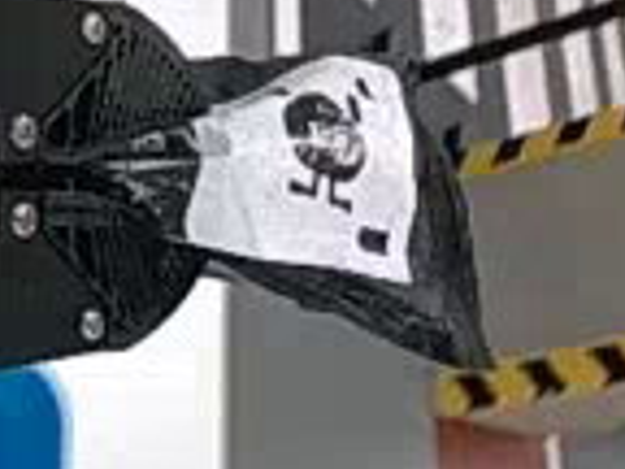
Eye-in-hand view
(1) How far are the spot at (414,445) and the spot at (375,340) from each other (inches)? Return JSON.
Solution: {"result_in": 11.0}
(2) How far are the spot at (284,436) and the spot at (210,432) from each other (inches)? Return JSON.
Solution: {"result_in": 55.2}
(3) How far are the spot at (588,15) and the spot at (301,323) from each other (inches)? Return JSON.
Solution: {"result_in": 47.1}
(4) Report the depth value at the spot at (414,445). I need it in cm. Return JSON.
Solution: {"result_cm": 235.2}
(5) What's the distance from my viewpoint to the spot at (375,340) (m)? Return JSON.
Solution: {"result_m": 2.324}
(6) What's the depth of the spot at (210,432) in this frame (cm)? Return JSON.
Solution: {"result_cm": 55.8}
